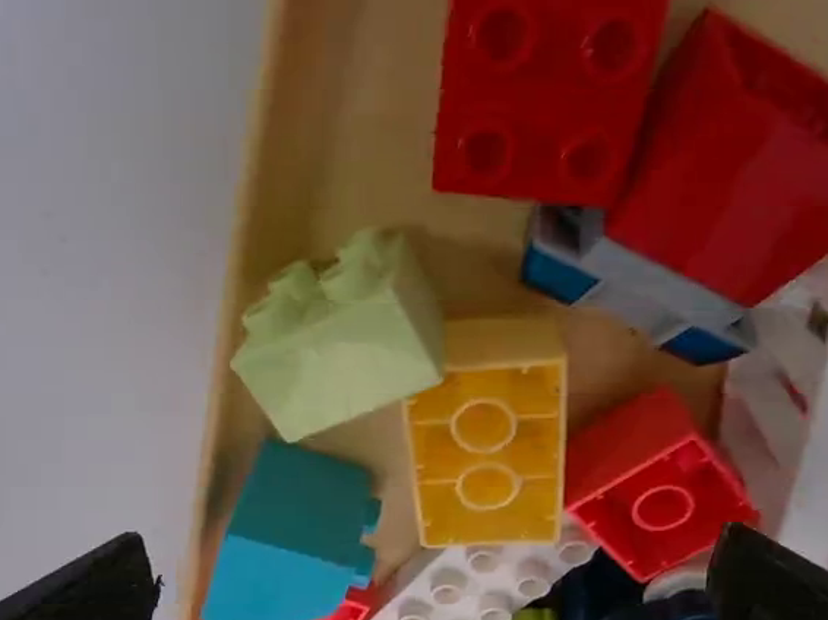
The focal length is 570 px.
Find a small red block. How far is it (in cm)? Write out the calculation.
Position in the image: (661, 478)
Edge pixels: (596, 418), (698, 553)
Span in pixels = sqrt((698 - 596)^2 + (553 - 418)^2) = 169 px
Real span: about 3.6 cm
Distance from the camera = focal length * real span / span in pixels = 570 * 3.6 / 169 = 12.1 cm
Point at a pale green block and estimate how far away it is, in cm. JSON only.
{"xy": [345, 339], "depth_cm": 9.7}
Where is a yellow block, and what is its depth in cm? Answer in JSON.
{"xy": [486, 473], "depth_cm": 12.3}
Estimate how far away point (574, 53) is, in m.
0.084
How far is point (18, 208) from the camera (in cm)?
12.0
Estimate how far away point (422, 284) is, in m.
0.116
